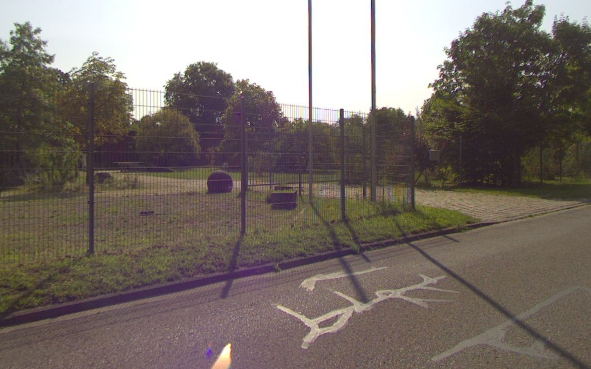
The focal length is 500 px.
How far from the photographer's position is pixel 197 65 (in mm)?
74622

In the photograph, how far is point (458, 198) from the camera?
50.1 feet

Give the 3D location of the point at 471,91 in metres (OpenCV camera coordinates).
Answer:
(8.03, -4.18, 23.96)

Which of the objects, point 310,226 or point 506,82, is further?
point 506,82

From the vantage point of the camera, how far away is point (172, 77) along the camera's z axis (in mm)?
75678

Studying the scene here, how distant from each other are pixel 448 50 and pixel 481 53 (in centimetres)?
155

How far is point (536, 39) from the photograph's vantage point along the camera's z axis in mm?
23949

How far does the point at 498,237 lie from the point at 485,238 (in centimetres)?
33

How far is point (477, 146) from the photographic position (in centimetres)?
2328

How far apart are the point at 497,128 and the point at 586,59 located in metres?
6.29

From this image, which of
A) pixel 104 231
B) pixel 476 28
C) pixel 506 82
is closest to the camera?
pixel 104 231

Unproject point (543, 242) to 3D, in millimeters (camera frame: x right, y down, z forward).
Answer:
(3914, 871, 8604)

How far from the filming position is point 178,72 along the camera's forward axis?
75.7 meters

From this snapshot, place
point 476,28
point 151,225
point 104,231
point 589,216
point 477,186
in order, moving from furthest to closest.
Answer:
point 476,28, point 477,186, point 589,216, point 151,225, point 104,231

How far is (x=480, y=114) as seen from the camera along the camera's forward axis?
2342cm

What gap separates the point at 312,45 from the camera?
1338 centimetres

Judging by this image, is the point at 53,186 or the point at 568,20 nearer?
the point at 53,186

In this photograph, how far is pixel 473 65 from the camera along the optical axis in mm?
26054

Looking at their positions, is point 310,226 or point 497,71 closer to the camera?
point 310,226

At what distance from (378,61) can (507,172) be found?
13.4m

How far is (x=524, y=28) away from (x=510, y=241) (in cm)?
1792

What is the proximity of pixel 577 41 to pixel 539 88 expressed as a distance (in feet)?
8.27

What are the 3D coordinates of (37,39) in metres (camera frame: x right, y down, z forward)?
(-15.72, -8.47, 28.01)
